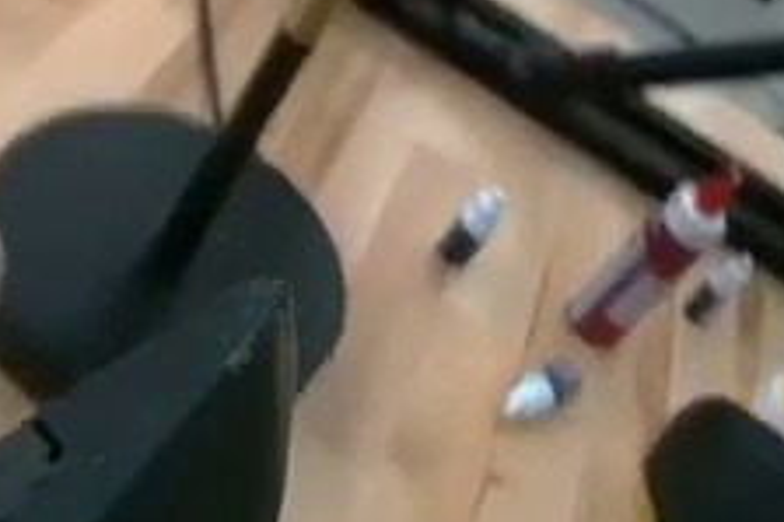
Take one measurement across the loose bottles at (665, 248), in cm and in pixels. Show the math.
Real size ≈ 11.7 cm
Opposite edges: (578, 337), (736, 178)
Size in the image = √((736 - 578)² + (337 - 178)²) = 224 px
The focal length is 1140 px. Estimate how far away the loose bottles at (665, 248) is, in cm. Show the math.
Depth = focal length · real size / size in the image = 1140 · 11.7 / 224 = 59.5 cm
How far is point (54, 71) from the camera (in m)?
0.517
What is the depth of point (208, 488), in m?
0.079
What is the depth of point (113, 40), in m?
0.552
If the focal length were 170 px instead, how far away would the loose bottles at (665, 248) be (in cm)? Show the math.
Depth = focal length · real size / size in the image = 170 · 11.7 / 224 = 8.9 cm
